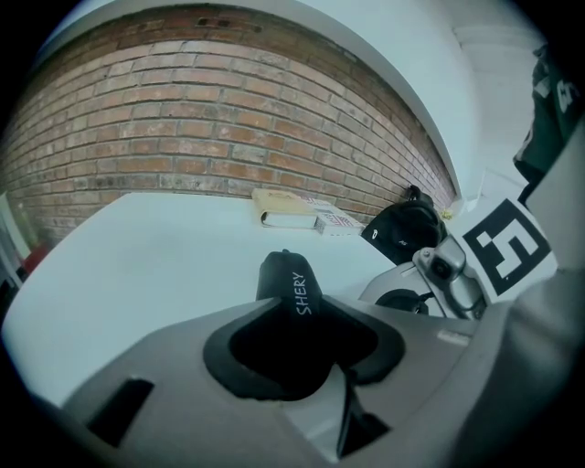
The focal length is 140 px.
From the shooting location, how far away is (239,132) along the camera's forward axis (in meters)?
0.367

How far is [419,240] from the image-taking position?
383mm

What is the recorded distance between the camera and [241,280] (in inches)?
7.31

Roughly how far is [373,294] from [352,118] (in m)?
0.658

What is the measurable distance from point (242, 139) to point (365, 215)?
2.385ft

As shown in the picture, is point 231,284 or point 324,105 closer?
point 231,284

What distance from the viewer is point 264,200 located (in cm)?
37.5

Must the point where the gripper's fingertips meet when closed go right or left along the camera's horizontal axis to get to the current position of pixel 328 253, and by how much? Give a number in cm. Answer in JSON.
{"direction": "right", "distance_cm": 6.5}

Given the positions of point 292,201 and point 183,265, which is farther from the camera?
point 292,201

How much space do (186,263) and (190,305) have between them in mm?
76

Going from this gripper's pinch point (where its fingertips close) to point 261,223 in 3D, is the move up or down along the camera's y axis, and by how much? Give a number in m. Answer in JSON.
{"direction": "up", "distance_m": 0.074}

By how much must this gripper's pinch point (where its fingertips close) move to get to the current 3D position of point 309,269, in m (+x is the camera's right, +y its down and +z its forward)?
(0.005, -0.015, 0.028)

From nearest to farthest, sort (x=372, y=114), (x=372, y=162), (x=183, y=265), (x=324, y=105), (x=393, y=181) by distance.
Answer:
(x=183, y=265), (x=324, y=105), (x=372, y=114), (x=372, y=162), (x=393, y=181)

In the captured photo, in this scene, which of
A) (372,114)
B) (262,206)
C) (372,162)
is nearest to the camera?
(262,206)

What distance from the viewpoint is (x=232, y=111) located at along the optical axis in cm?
32.5

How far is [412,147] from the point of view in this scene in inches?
25.52

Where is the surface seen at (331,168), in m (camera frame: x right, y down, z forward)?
(0.148, -0.270, 0.548)

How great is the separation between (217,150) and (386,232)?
2.173 ft

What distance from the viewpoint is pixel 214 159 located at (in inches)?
14.99

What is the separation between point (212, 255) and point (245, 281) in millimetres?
78

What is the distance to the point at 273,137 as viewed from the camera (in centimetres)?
41.3

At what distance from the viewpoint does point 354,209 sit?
714 mm

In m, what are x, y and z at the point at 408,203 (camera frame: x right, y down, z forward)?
(0.437, -0.112, 0.449)

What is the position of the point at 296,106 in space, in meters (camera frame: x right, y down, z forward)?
(0.001, -0.435, 0.380)

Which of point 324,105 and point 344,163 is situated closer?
point 324,105

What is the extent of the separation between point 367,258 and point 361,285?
0.114 meters

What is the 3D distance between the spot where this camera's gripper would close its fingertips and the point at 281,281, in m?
0.027
